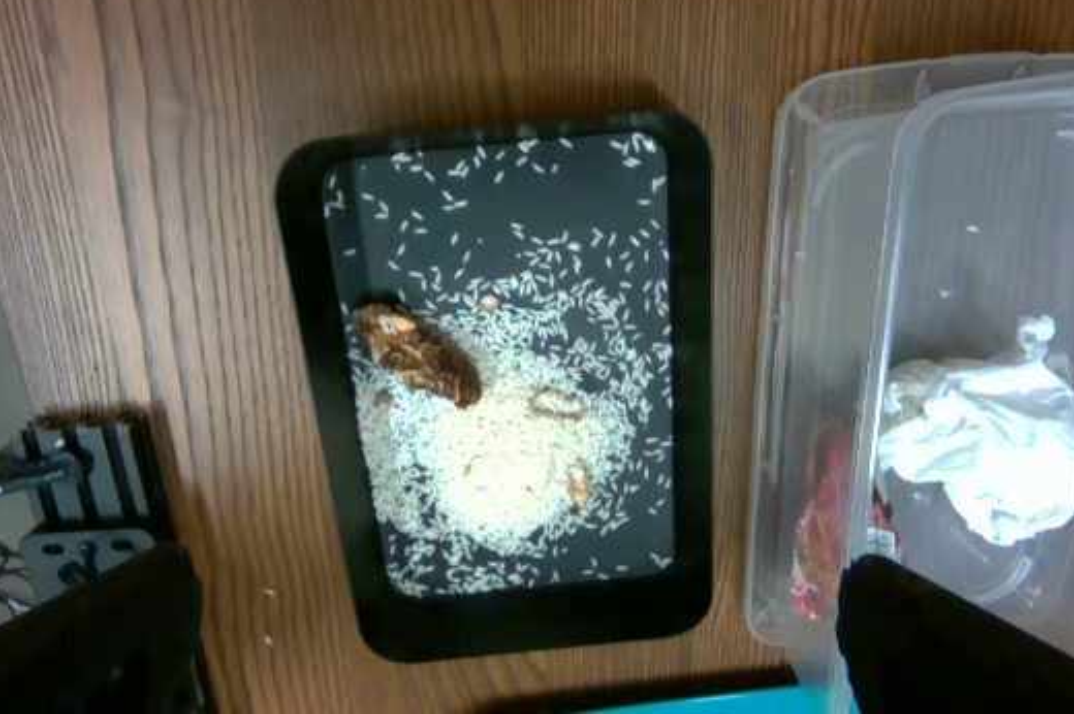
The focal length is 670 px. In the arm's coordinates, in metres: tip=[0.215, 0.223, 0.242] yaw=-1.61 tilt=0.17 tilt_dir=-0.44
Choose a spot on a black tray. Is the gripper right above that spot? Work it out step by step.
Black tray: pixel (647, 603)
Where the gripper would land: (489, 265)
Error right in the image ≈ 0.091 m
Error up in the image ≈ -0.201 m
Image right, in the arm's axes = (cos(yaw), sin(yaw)) = (cos(-1.61), sin(-1.61)) = (-0.039, -0.999)
Image up, in the arm's axes = (-sin(yaw), cos(yaw)) = (0.999, -0.039)
Move = error right × image right + error up × image up = 0.091 × (-0.039, -0.999) + (-0.201) × (0.999, -0.039) = (-0.204, -0.083) m
Target = tip + move = (0.215, 0.223) + (-0.204, -0.083) = (0.011, 0.140) m
Length of the move = √((-0.204)² + (-0.083)²) = 0.220 m
Lined up (within 0.02 m)? 0.220 ≥ 0.02, so no
